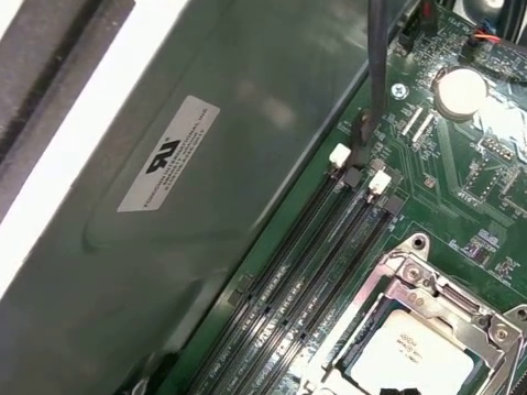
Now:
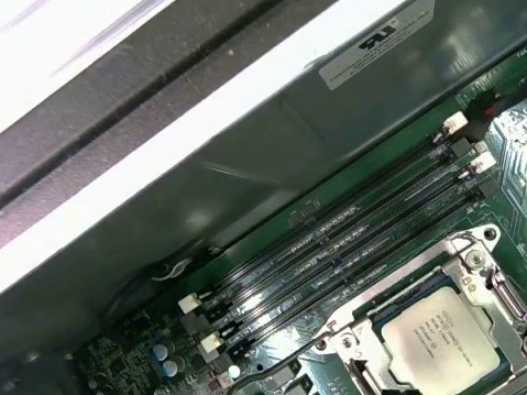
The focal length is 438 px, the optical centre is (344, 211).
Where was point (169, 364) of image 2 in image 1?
out of view
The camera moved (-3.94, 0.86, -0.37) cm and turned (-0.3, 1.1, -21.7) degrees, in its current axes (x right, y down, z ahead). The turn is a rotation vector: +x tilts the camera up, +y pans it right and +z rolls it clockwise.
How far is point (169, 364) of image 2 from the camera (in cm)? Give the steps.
Same point in image 1: out of view, so can't triangulate
Estimated depth ≈ 20.6 cm
